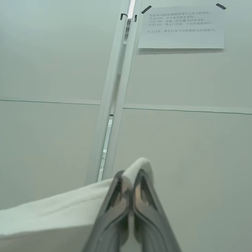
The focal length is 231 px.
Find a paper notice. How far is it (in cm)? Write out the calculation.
Position in the image: (182, 27)
Endpoints: (138, 27), (223, 27)
Size in pixels = 223 - 138 = 85 px
Actual size ~ 33.6 cm
Distance from the camera = focal length * actual size / size in pixels = 231 * 33.6 / 85 = 91.3 cm
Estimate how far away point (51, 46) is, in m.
0.995
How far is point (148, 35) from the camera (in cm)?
93.6
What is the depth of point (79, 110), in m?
0.869
